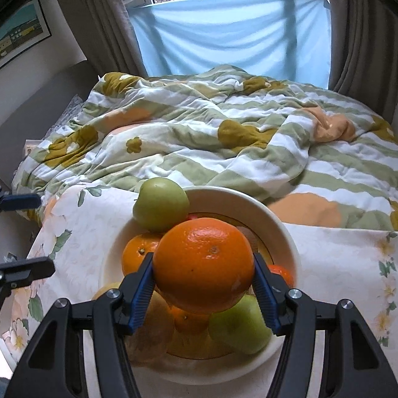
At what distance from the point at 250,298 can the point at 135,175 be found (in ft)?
1.799

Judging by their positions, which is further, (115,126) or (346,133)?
(115,126)

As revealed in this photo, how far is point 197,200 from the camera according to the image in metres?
0.214

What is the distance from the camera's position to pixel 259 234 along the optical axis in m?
0.188

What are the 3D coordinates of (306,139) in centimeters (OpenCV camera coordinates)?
(32.2, -18.4, 48.5)

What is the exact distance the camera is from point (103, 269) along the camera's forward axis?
0.174 m

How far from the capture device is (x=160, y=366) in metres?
0.114

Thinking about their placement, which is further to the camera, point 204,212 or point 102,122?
point 102,122

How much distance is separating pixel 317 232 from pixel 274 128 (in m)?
0.478

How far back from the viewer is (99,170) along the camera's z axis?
2.089ft

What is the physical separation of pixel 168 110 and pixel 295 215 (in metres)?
0.644

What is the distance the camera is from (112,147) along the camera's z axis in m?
0.635

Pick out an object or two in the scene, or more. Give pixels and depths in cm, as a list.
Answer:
- striped quilt [232, 138]: 53.5 cm
- cream bowl [277, 222]: 16.8 cm
- green apple [160, 203]: 16.6 cm
- floral cloth [355, 269]: 14.7 cm

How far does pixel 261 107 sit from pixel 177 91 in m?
0.352

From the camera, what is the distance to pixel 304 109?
0.545 m

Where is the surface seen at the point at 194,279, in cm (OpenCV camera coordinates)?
(-0.2, 3.8, 8.4)

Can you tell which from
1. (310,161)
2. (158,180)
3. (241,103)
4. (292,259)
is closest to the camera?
(292,259)

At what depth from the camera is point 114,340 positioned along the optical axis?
0.048 metres
